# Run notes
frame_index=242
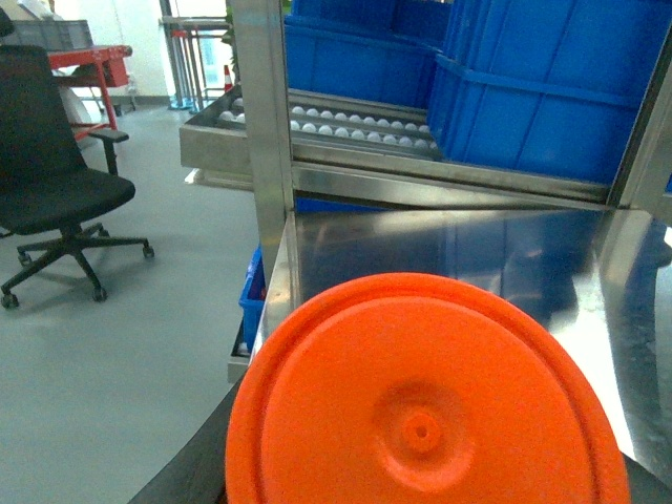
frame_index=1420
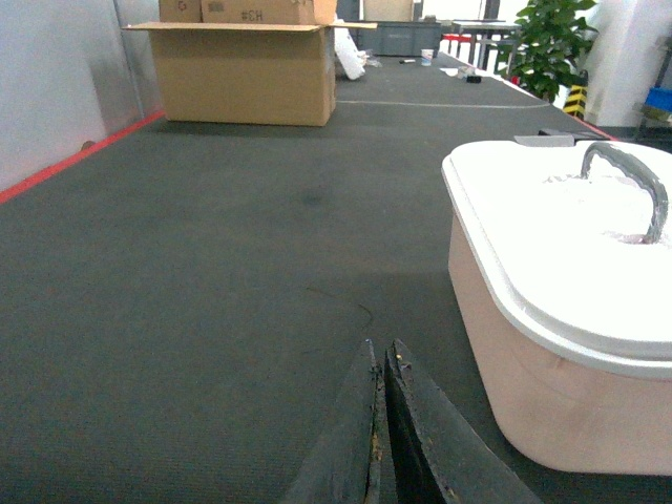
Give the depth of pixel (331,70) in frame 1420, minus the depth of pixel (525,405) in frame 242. 45.6 inches
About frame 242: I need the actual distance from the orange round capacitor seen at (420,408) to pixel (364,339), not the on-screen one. 0.6 inches
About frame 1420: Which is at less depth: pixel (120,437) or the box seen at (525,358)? the box seen at (525,358)
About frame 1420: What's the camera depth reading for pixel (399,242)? 23.9 inches
